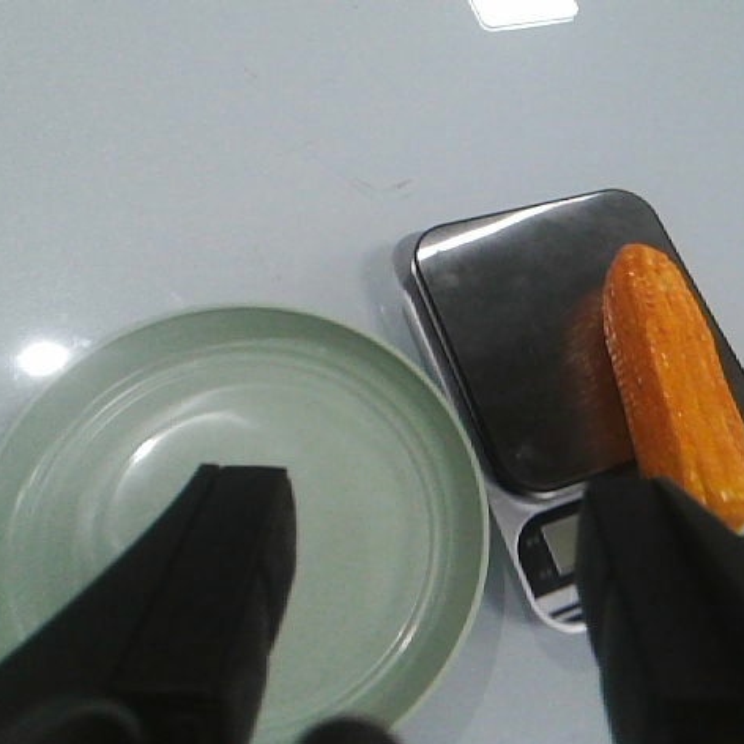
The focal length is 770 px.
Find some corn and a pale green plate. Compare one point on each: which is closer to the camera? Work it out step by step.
Corn: pixel (686, 424), depth ≈ 31.1 cm
Pale green plate: pixel (297, 393), depth ≈ 35.0 cm
Compare the depths: 31.1 < 35.0
Closer: corn
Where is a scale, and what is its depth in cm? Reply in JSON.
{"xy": [503, 284], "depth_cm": 36.4}
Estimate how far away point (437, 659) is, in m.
0.298
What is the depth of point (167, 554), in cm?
9.1
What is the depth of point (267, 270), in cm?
38.4
